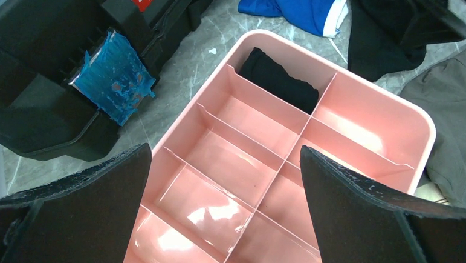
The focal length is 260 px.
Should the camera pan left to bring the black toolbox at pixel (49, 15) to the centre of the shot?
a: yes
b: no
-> a
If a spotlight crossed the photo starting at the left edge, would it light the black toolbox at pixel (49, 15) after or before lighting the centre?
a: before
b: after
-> a
